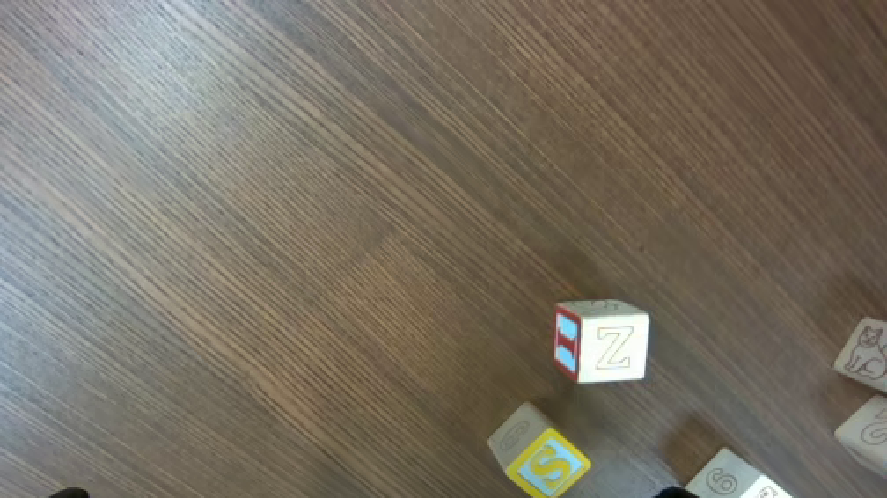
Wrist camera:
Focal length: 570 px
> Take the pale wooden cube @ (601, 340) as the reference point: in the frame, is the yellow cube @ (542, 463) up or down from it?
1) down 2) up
1
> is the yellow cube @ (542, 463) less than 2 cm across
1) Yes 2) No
2
